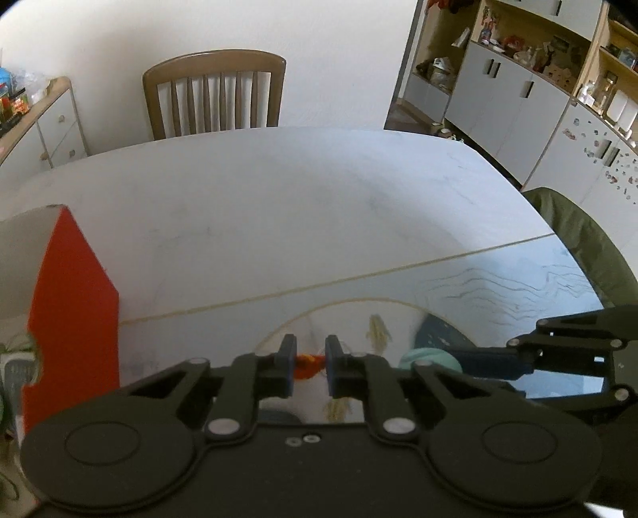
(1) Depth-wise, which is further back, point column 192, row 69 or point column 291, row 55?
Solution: point column 291, row 55
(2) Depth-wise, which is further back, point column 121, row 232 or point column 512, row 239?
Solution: point column 512, row 239
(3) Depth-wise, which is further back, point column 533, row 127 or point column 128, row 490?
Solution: point column 533, row 127
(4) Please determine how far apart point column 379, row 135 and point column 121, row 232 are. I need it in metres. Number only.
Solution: 0.403
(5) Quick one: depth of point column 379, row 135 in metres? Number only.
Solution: 0.446
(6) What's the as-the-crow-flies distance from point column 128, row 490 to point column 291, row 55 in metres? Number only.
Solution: 1.099
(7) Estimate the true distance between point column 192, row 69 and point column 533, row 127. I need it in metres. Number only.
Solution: 1.910
